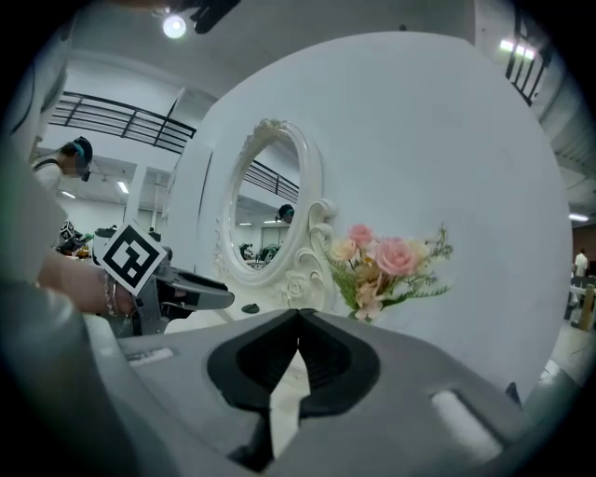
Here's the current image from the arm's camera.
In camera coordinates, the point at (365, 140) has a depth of 33 cm.
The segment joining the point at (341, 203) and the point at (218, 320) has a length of 59 cm.
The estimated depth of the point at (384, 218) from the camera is 30 cm.
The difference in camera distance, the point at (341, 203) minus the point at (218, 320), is -8 cm.
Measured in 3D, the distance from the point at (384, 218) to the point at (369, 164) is 15 cm.
